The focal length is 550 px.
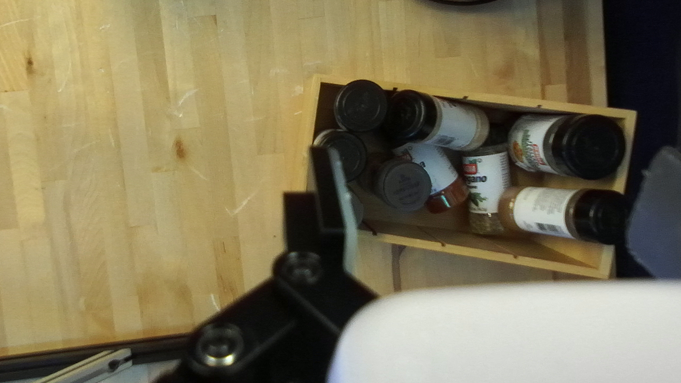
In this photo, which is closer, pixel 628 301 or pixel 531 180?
pixel 628 301

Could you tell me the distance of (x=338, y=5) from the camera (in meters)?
0.56

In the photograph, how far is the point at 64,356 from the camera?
55.1cm

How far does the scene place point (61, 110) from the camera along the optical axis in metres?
0.53

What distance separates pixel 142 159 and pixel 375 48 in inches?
10.66

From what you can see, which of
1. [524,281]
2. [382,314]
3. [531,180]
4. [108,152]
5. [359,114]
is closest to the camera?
[382,314]

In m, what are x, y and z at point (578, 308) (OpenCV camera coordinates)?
(0.037, 0.018, 0.093)

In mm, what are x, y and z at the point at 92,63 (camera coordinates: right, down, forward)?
(-253, -131, 526)

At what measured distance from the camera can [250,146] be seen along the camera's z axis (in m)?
0.57

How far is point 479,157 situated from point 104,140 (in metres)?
0.38

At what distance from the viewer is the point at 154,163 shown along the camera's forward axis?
0.55 m

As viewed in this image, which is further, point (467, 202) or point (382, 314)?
point (467, 202)

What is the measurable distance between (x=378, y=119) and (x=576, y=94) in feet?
0.91

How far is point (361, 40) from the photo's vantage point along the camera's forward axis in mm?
574

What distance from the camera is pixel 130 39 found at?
0.53m

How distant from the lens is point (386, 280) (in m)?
0.61

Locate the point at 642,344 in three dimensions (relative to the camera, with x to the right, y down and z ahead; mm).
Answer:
(42, 22, 86)

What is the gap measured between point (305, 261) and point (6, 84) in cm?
53.0

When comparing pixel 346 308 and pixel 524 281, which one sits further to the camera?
pixel 524 281

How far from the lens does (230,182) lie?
0.57 meters

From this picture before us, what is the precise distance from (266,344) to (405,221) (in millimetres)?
491

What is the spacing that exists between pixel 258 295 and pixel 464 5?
1.771 ft

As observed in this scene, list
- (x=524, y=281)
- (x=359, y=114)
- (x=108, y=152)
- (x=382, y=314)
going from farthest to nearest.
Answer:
(x=524, y=281)
(x=108, y=152)
(x=359, y=114)
(x=382, y=314)
